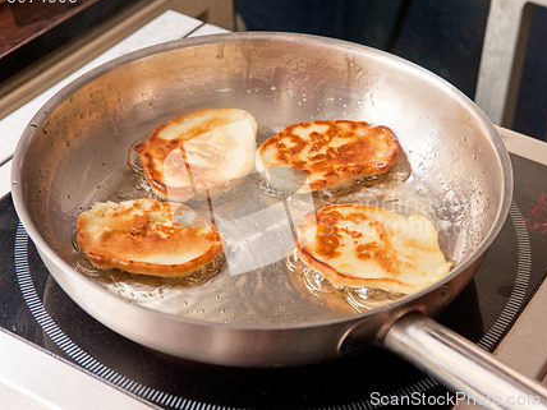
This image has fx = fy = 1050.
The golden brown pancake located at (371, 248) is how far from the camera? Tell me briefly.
Around 23.2 inches.
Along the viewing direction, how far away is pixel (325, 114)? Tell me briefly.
Close to 27.6 inches.
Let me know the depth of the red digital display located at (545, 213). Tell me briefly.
It's about 24.8 inches away.
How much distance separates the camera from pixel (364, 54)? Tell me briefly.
26.6 inches from the camera.
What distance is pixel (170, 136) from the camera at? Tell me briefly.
That's 26.1 inches.
